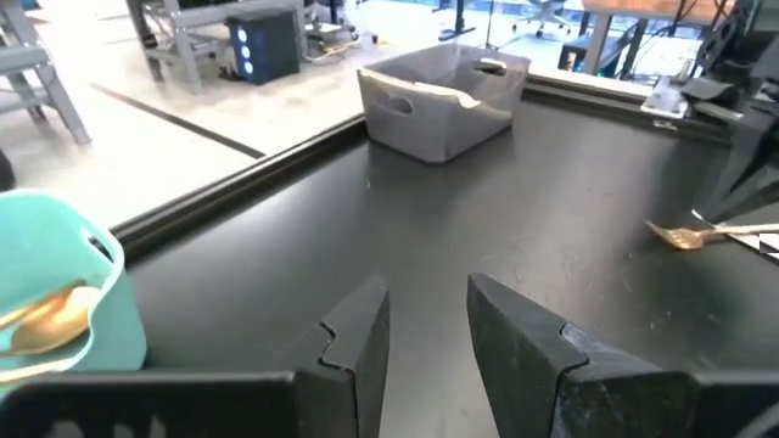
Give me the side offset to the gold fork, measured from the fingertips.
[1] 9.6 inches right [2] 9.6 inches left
1
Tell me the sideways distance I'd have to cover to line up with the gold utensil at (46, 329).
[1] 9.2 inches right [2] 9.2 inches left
2
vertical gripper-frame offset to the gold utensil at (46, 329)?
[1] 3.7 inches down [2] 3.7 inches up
1
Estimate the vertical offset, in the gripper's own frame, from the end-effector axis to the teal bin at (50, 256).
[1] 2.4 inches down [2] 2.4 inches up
1
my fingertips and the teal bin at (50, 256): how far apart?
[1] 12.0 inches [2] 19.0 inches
1
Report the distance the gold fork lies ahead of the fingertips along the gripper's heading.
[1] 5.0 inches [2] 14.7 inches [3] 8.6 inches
3
